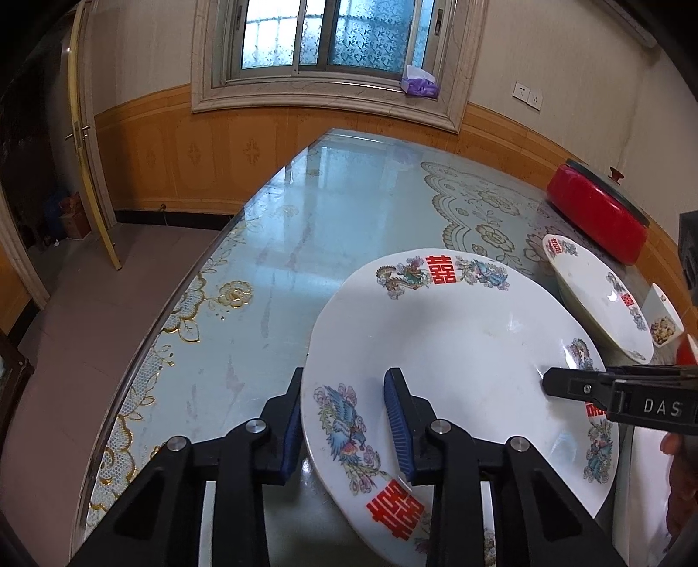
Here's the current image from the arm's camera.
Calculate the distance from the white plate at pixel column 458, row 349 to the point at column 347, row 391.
8.5cm
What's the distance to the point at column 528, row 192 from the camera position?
51.7cm
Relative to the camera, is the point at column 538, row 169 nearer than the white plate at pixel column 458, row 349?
No
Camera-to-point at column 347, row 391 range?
10.5cm
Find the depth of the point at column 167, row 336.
14.3cm
